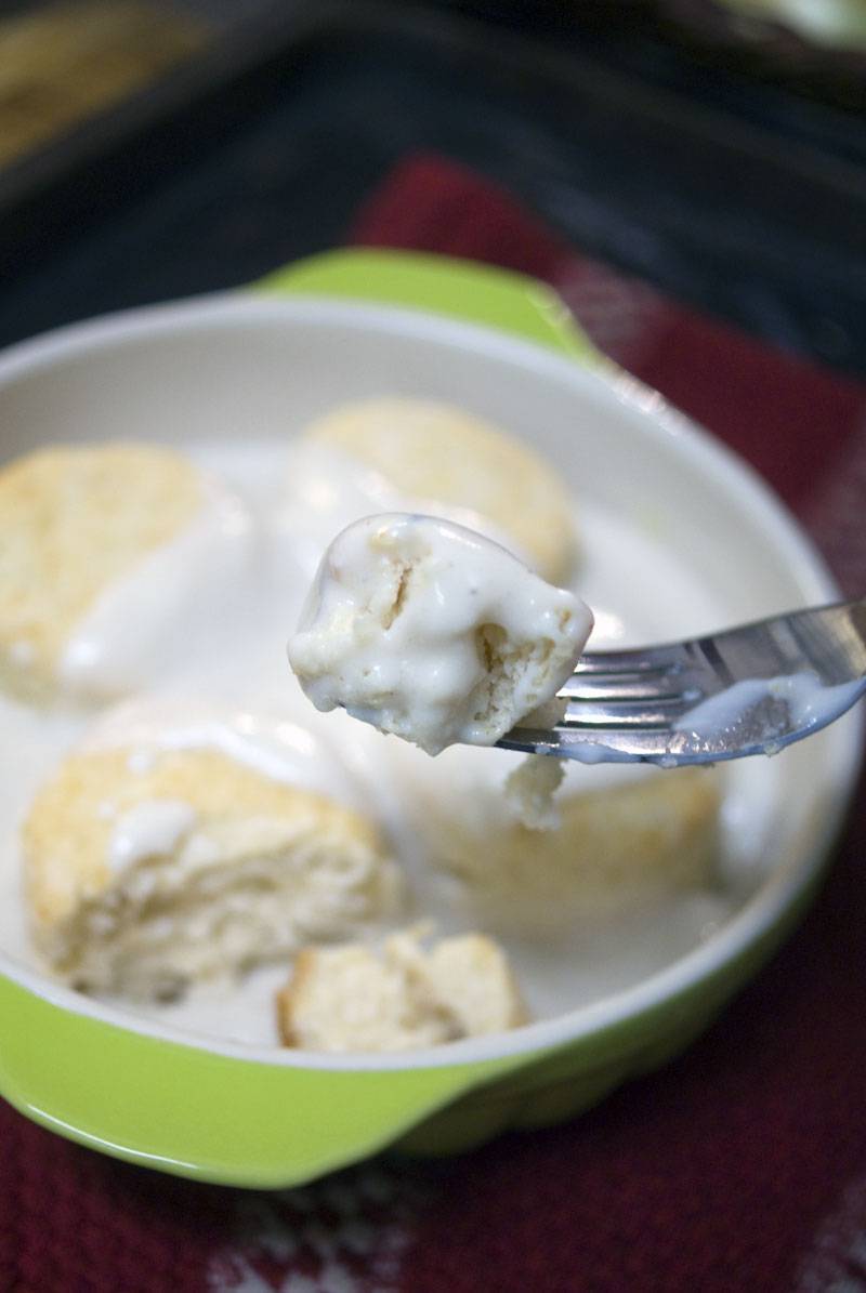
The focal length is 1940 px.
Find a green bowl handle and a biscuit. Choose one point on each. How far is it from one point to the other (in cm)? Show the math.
Green bowl handle: pixel (441, 292), depth: about 42.6 cm
Biscuit: pixel (191, 869), depth: about 31.5 cm
Difference across the image: about 12.1 cm
Depth difference = 42.6 - 31.5 = 11.1 cm
Total distance = sqrt(difference across the image^2 + depth difference^2) = sqrt(12.1^2 + 11.1^2) = 16.4 cm
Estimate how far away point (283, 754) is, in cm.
32.3
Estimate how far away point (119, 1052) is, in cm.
28.0
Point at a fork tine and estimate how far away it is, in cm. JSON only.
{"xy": [626, 713], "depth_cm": 27.9}
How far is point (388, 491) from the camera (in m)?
0.375
